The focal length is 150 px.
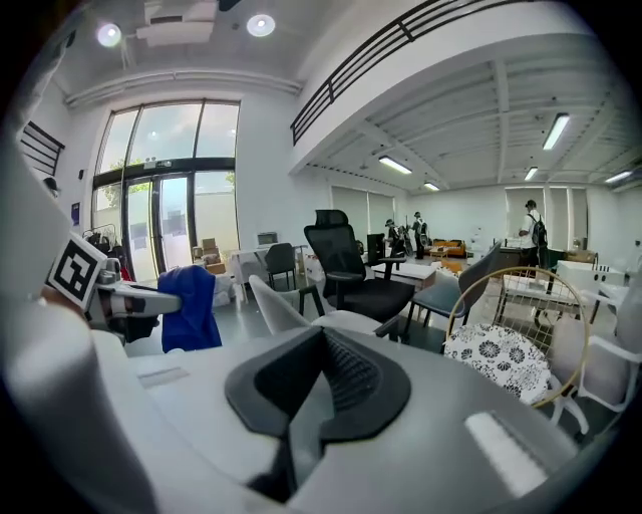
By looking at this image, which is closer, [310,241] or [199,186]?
[310,241]

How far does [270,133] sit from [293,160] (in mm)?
983

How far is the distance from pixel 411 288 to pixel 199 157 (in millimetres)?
4232

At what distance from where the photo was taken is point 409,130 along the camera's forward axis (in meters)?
1.87

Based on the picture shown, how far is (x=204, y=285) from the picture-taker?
19.9cm

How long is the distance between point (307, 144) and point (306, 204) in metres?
1.42

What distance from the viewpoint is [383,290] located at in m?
1.02

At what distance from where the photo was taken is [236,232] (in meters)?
3.03

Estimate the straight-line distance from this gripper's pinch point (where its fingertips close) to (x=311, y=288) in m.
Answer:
0.71

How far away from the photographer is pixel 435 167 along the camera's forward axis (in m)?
3.14

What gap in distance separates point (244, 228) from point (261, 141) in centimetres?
198.8

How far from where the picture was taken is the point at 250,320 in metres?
1.57

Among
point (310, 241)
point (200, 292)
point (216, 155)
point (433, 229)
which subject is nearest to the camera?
point (200, 292)

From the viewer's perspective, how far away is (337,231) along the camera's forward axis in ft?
4.29

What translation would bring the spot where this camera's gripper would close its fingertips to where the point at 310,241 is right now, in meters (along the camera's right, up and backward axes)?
(-0.092, 0.155, -1.047)

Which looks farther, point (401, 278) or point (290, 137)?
point (290, 137)

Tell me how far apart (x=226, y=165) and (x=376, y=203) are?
4543 millimetres

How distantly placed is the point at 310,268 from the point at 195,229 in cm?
256.6

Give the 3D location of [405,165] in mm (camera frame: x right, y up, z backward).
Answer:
(2102, 2286, -3255)

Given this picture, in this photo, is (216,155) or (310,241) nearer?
(310,241)

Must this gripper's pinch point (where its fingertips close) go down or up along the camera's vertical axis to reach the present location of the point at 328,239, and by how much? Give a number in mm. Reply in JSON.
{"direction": "up", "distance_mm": 178}

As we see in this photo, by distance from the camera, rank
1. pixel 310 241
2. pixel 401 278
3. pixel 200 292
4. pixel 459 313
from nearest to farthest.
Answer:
pixel 200 292, pixel 459 313, pixel 310 241, pixel 401 278

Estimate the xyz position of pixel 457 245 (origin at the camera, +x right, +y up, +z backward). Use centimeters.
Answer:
(487.3, 33.4, -441.5)

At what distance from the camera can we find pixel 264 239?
7.633ft

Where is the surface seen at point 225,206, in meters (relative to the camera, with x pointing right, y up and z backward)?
(-2.112, 1.042, -2.846)

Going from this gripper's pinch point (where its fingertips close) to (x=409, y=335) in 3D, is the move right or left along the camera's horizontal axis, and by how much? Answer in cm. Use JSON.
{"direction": "right", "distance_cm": 70.7}

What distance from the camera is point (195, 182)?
2.44 m
